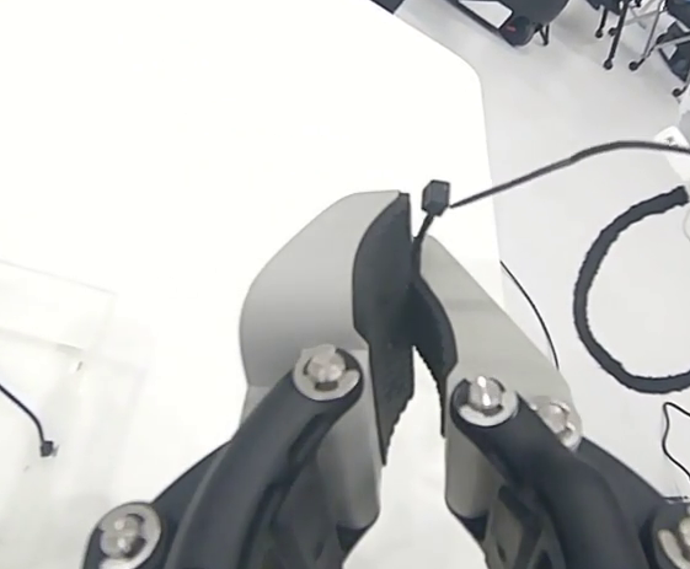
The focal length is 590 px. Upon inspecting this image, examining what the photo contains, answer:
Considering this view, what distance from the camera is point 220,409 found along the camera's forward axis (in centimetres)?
26.8

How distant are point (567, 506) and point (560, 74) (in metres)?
2.984

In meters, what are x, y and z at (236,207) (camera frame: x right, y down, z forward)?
(-0.062, -0.045, 0.347)

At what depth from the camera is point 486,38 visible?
2540mm

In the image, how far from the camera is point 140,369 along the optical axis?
264mm

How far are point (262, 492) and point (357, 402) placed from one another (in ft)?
0.059

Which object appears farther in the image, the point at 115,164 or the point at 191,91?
the point at 191,91

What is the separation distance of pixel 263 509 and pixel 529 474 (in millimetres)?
35

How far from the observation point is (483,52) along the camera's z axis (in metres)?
2.432

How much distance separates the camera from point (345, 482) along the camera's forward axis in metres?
0.095

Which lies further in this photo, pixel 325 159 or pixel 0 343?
pixel 325 159

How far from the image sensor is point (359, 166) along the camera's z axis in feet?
1.390

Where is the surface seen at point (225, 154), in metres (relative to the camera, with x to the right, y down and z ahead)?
(-0.074, -0.082, 0.370)

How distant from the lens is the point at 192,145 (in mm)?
362

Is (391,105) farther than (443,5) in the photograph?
No

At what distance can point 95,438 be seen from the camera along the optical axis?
0.240 metres

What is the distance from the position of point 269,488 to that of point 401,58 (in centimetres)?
53.8
